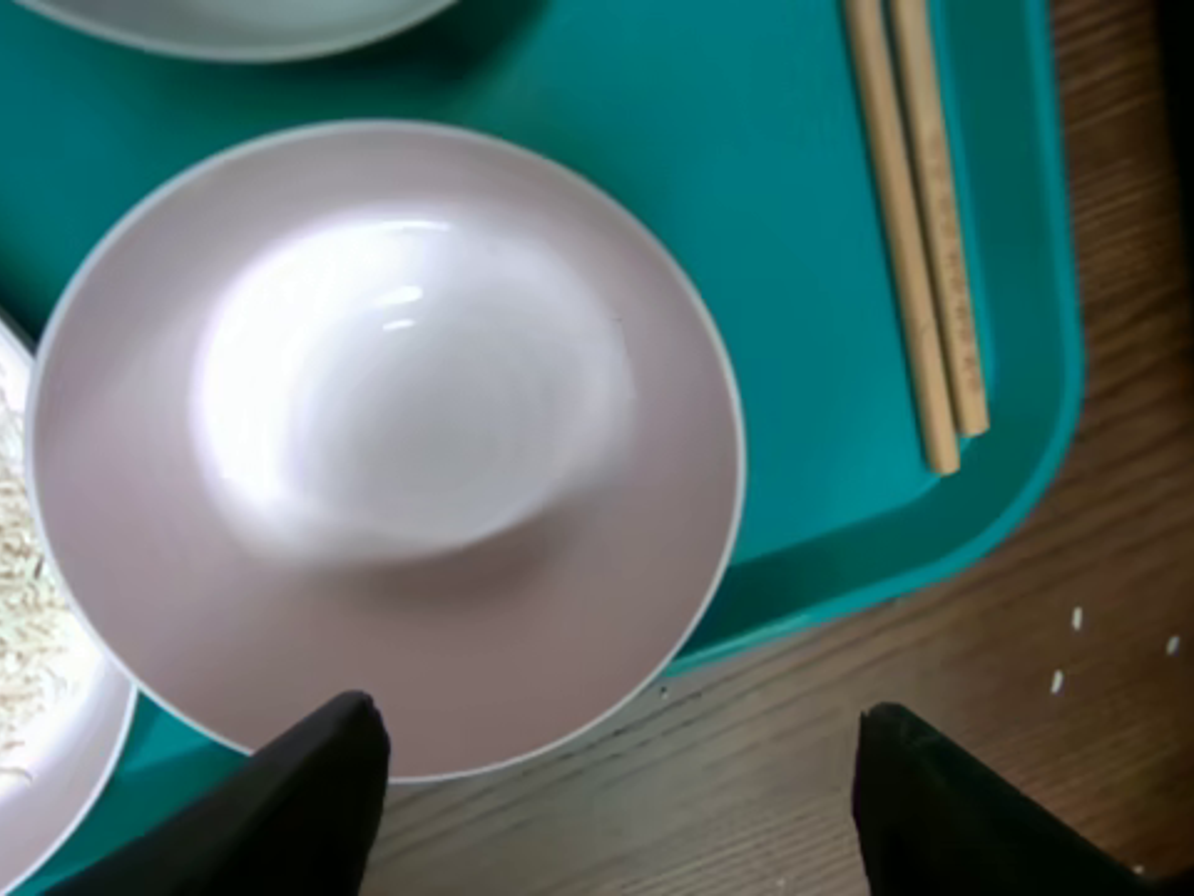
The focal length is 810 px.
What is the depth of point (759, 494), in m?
0.20
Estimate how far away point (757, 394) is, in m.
0.20
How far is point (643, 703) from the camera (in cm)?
22.0
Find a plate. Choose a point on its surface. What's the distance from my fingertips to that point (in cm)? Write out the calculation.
Where the fingertips would meet: at (616, 736), depth: about 9.5 cm
Plate: at (386, 421), depth: about 18.0 cm
Ahead = object depth - fingertip depth = 18.0 - 9.5 = 8.5 cm
Right of the fingertips: about -5.2 cm
Down from the fingertips: about -4.0 cm
Total distance = sqrt(ahead^2 + right^2 + down^2) = sqrt(8.5^2 + (-5.2)^2 + (-4.0)^2) = 10.7 cm
